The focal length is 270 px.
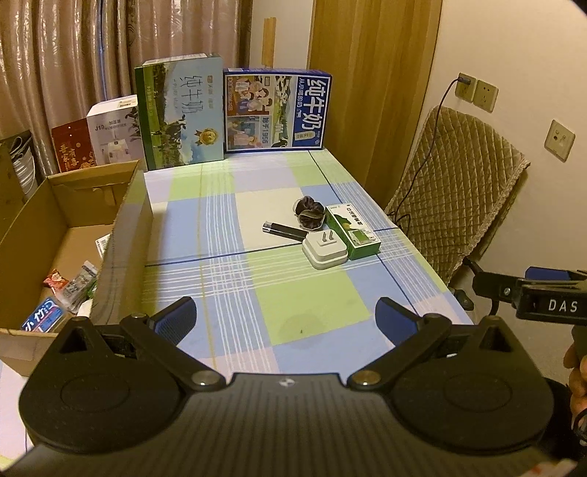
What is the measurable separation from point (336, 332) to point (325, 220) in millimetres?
233

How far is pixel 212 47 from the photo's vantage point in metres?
1.217

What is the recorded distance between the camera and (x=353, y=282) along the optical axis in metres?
0.419

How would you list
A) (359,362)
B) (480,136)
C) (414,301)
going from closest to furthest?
(359,362), (414,301), (480,136)

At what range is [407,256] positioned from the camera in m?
0.470

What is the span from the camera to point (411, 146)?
101.9cm

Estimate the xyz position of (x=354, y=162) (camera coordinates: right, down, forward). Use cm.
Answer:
(25.2, -26.1, 97.9)

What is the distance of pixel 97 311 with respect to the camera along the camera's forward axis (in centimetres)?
20.6

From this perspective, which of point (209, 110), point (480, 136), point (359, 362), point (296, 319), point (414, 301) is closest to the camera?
point (359, 362)

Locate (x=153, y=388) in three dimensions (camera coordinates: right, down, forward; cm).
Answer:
(-3.2, 3.7, 5.2)

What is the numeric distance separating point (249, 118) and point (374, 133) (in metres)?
0.497

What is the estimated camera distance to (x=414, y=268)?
1.471 feet

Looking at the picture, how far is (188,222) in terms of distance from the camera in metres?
0.496

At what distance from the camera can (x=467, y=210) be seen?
2.407 feet

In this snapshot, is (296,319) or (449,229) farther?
(449,229)

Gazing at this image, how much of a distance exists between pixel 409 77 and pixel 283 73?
52.6 cm

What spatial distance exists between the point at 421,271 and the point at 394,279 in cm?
6.3

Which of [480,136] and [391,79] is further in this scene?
[391,79]

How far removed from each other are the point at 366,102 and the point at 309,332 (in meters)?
0.785

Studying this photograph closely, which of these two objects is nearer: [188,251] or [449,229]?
[188,251]

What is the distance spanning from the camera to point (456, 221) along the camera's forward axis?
0.779 metres

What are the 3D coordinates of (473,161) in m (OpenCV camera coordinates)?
(0.584, -0.220, 0.693)

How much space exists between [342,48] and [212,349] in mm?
830
